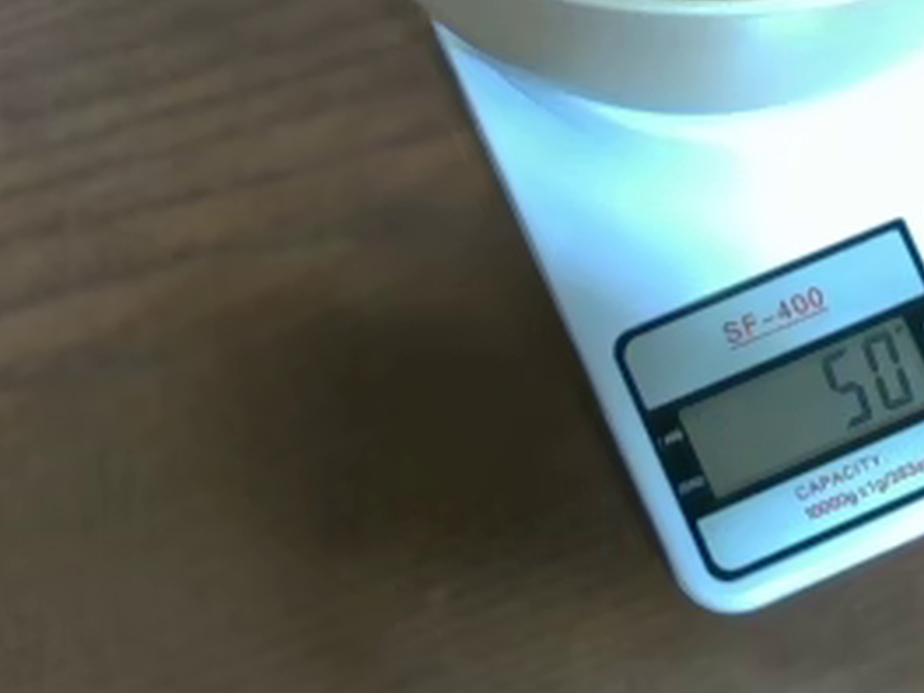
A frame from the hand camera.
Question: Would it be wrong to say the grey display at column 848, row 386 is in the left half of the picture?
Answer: yes

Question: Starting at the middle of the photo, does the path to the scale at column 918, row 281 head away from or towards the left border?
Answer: away from

